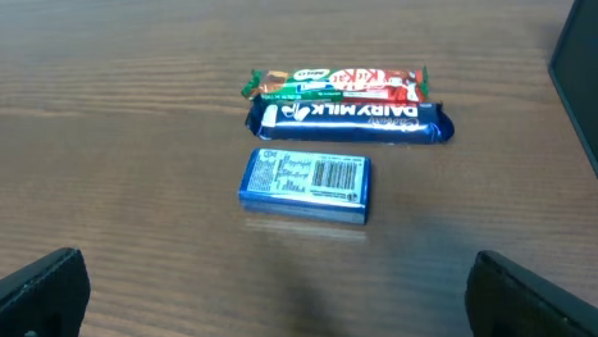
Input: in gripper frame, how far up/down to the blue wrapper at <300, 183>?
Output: Shift 2.7 in down.
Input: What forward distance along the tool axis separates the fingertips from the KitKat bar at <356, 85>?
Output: 8.7 in forward.
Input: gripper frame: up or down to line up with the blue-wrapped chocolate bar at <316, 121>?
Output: It's down.
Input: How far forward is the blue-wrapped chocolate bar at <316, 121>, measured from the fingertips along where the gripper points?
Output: 7.7 in or so.
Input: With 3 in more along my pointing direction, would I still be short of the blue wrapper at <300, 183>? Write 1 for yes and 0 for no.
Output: 1
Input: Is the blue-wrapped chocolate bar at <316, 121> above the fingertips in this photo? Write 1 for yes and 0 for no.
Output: 1.
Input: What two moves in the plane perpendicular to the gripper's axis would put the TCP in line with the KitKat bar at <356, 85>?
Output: It's 2.4 in right and 1.5 in down in the gripper's frame.
